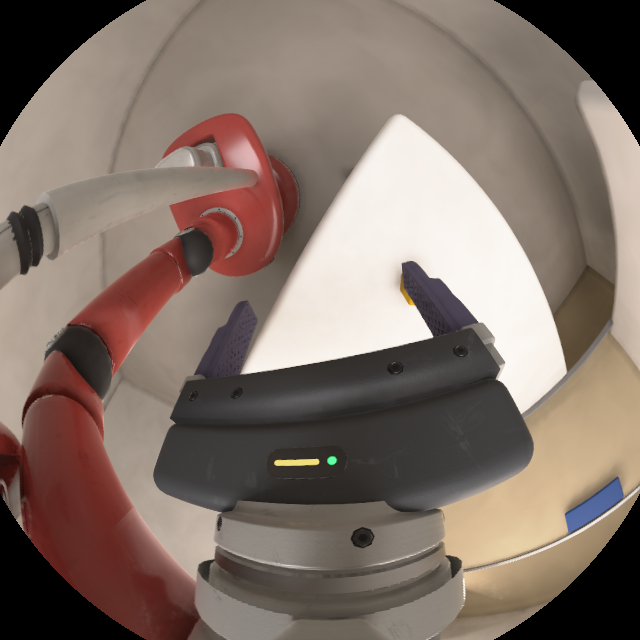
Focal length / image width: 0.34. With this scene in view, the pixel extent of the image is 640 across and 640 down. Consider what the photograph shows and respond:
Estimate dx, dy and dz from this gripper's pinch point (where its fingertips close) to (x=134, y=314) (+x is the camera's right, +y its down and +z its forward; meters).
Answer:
(-0.255, 0.012, 0.072)

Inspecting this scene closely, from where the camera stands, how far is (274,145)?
75.8cm

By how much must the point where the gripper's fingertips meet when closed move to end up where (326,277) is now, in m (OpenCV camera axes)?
(0.008, -0.053, 0.217)

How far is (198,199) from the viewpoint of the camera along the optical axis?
20.37 inches

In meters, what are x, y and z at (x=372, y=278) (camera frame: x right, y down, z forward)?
(0.091, -0.072, 0.369)

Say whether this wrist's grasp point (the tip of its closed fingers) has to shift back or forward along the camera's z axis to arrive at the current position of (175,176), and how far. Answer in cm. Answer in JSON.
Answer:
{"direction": "forward", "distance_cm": 2.4}

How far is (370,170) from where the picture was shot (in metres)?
0.262

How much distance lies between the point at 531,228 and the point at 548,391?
3.488 ft

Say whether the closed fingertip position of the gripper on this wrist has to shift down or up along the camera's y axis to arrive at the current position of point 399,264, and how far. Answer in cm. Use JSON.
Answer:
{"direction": "up", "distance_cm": 7.6}

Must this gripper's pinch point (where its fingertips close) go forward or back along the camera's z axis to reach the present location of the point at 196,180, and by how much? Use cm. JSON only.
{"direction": "forward", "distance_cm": 6.9}

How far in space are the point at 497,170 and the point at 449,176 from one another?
1.104m

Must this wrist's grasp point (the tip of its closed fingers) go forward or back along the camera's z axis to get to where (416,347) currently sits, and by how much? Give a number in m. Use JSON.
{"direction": "back", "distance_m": 0.090}

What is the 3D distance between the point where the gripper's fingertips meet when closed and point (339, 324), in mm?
281

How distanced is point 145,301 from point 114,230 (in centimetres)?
138.2

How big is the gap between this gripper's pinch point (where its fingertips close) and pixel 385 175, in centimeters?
24.4

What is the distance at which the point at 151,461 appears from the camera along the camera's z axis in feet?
4.756

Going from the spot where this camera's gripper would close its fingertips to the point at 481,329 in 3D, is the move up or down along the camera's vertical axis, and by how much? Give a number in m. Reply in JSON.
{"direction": "down", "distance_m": 0.023}

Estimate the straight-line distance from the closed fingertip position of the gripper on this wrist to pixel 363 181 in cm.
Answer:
22.8

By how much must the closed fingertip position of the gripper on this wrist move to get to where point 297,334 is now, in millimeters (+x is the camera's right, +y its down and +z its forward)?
(-49, 49, 291)

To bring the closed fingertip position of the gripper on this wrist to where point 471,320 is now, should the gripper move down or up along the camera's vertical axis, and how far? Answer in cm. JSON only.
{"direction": "down", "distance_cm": 1.9}
